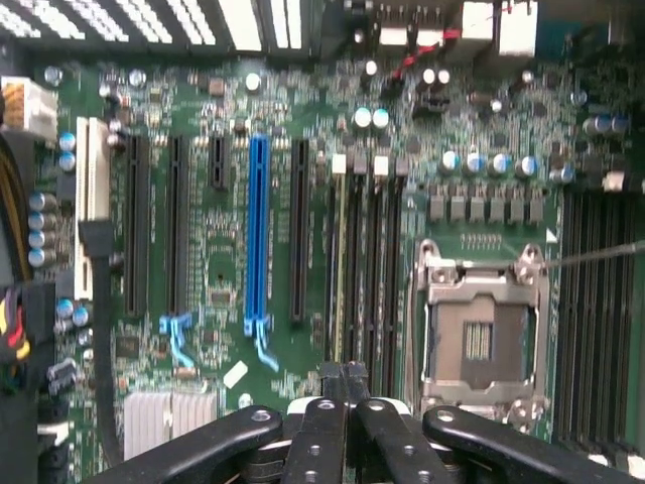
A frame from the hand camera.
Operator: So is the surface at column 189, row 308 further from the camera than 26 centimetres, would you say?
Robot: nope
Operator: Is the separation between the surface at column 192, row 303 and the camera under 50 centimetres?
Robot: yep
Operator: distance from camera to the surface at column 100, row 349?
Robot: 19.8 centimetres
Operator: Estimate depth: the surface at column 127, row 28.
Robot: 17.8 centimetres
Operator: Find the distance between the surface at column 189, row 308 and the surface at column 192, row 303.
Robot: 0.3 centimetres
